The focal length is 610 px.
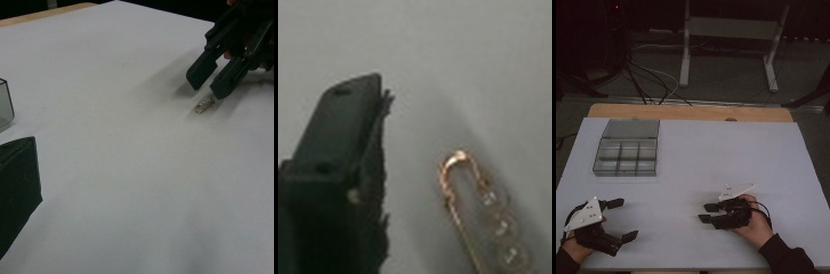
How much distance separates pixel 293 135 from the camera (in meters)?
0.147

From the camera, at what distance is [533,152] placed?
0.131 m

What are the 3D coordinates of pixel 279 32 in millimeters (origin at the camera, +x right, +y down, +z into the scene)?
(-37, -29, 163)

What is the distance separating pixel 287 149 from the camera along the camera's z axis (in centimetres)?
14.6

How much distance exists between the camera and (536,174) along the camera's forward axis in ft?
0.424

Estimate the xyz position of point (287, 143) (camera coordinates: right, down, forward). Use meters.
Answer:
(-0.030, 0.001, 0.146)

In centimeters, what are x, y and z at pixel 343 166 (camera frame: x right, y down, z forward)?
(-0.9, 0.3, 7.5)

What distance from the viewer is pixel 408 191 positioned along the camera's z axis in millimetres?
134

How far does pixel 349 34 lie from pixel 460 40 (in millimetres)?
30

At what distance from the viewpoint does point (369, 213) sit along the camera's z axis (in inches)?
3.29

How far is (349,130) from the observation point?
84 mm

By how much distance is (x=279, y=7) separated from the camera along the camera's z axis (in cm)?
16.8

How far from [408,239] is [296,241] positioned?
56mm

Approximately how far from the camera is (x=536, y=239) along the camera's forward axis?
0.123 metres
